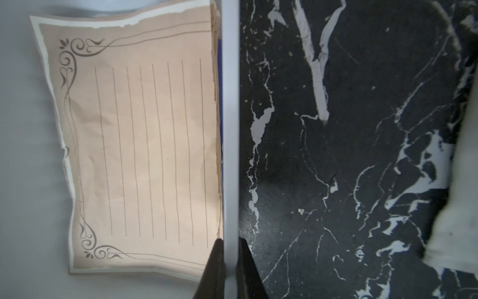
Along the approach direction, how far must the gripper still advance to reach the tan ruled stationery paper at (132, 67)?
66 millimetres.

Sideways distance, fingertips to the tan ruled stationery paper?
71 millimetres to the left.

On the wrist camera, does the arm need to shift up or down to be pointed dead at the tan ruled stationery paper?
Up.

